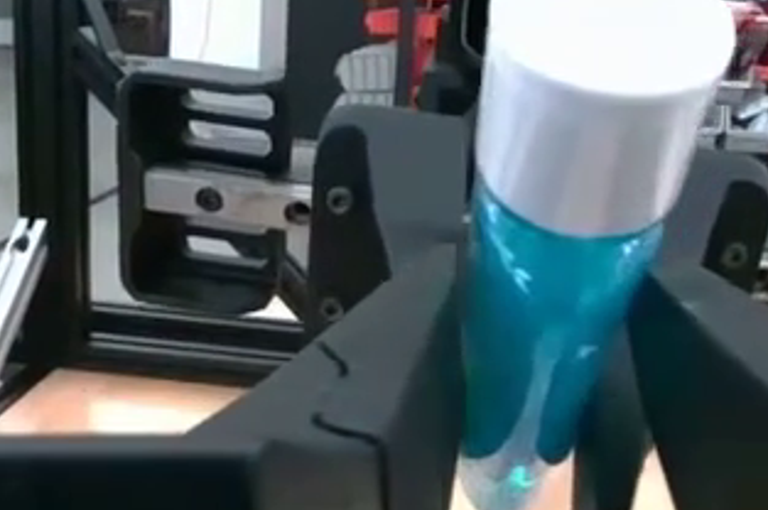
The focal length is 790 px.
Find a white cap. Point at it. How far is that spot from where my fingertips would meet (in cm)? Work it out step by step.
Where the fingertips would meet: pixel (541, 272), depth ≈ 10.9 cm
White cap: pixel (612, 25), depth ≈ 6.8 cm
Forward = object depth - fingertip depth = 6.8 - 10.9 = -4.1 cm
Right of the fingertips ≈ 0.2 cm
Down from the fingertips ≈ -2.8 cm
Distance = sqrt(forward^2 + right^2 + down^2) = sqrt((-4.1)^2 + 0.2^2 + (-2.8)^2) = 5.0 cm
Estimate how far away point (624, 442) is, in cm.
10.0
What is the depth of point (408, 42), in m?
2.58
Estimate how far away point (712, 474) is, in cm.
7.7
